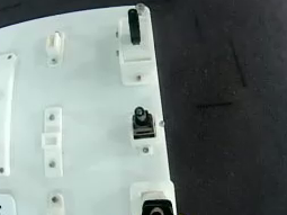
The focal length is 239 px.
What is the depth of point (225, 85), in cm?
22.0
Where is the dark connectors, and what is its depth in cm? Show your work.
Pixel: (142, 124)
Endpoints: (142, 107), (144, 137)
Size in pixels = √((144 − 142)² + (137 − 107)²) = 30 px
Physical size ≈ 2.2 cm
Distance = focal length × physical size / size in pixels = 239 × 2.2 / 30 = 17.5 cm
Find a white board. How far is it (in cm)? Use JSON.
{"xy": [92, 96], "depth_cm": 19.6}
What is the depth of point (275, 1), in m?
0.26
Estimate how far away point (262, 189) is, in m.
0.20
